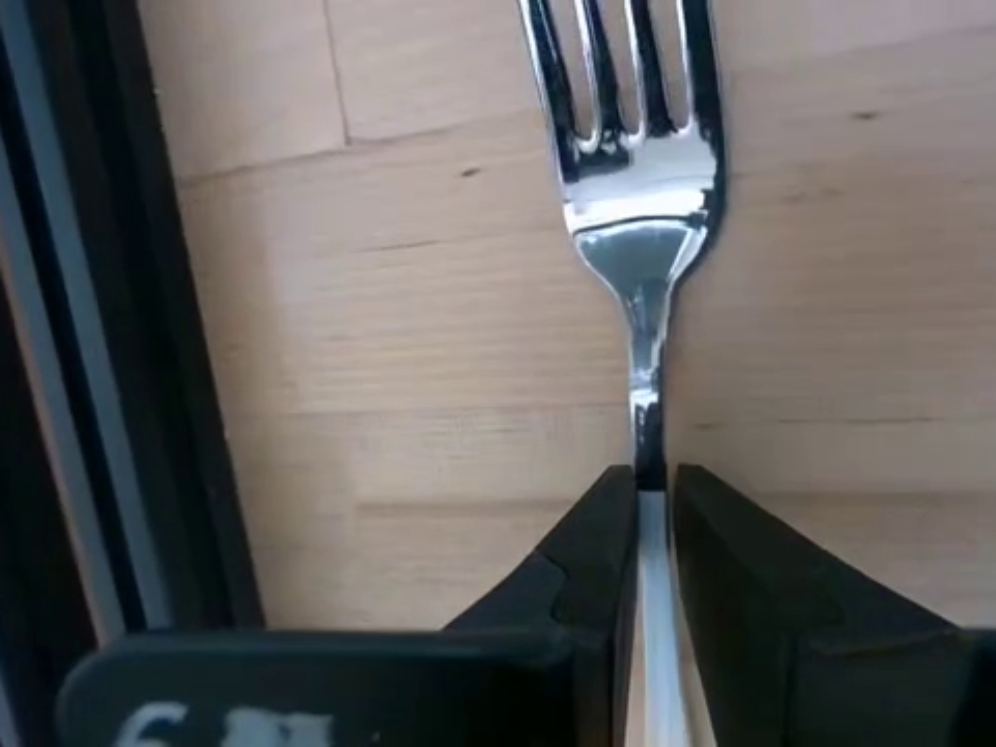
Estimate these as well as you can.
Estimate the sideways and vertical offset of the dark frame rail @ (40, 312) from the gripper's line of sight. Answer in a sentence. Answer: It needs 10.6 cm to the left and 2.7 cm up.
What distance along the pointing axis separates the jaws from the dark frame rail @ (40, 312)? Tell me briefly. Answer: The dark frame rail @ (40, 312): 1.7 cm.
